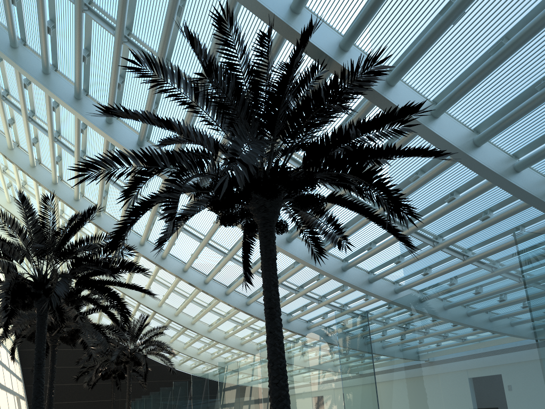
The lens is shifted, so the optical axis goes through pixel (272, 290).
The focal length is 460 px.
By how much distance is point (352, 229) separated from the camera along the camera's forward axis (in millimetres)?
11767

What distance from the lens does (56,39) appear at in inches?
440

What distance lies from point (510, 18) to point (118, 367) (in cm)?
3058

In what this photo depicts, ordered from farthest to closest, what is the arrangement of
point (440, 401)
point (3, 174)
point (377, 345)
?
1. point (3, 174)
2. point (377, 345)
3. point (440, 401)

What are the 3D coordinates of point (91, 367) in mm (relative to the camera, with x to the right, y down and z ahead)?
(-12328, 5186, 31565)

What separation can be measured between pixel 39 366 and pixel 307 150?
757cm

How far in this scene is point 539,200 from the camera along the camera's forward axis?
8517 mm

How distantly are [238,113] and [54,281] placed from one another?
5445mm

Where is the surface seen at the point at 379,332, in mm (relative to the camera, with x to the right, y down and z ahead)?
(1409, 540, 6097)

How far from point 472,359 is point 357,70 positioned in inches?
143

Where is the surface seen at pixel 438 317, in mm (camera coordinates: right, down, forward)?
(1828, 295, 5116)

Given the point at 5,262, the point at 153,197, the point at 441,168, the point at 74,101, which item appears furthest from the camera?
the point at 74,101

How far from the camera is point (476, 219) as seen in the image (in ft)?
34.9

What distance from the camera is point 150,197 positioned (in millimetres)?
7047

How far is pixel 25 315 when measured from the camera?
14.4 metres

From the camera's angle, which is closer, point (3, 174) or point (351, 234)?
point (351, 234)

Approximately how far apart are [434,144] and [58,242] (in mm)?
8240

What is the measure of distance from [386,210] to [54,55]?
10340mm

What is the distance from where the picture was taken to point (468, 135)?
8181 mm

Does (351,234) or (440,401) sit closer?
(440,401)

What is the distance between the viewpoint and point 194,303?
21.4m

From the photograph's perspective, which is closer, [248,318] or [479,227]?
[479,227]

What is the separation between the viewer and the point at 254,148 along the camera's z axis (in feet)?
16.9
